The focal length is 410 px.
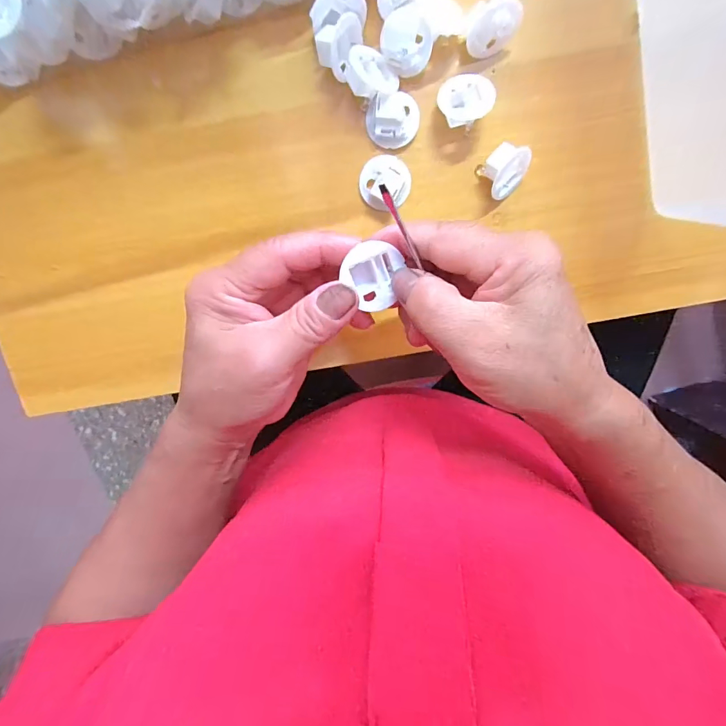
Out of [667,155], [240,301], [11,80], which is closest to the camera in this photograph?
[240,301]

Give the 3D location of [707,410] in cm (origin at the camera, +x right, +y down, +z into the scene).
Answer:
(60.3, 8.1, 71.1)

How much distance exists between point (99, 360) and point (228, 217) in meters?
0.14

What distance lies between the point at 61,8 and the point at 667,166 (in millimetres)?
377

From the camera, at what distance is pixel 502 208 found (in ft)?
0.88

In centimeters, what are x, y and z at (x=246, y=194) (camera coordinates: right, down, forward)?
(-8.0, -11.8, 28.2)

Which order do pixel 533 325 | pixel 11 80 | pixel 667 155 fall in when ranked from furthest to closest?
1. pixel 667 155
2. pixel 11 80
3. pixel 533 325

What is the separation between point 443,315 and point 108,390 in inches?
10.53

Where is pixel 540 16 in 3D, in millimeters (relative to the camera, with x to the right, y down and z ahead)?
(107, -209, 235)

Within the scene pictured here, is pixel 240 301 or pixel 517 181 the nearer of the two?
pixel 240 301

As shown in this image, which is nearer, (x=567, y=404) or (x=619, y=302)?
(x=567, y=404)

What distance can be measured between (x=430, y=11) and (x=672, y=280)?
0.23 metres

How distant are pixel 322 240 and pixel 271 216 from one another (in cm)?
11.7

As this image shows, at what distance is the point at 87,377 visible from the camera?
1.023ft

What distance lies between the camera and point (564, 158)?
0.26 m

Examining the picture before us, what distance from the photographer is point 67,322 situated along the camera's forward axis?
11.91 inches

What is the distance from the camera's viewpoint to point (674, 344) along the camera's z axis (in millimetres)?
870

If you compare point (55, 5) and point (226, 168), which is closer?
point (55, 5)

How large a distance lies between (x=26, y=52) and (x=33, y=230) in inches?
4.32

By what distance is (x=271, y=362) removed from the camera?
18.7 centimetres

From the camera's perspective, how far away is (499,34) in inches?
9.21

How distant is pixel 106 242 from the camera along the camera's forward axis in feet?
0.95

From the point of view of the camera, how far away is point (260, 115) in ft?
0.87
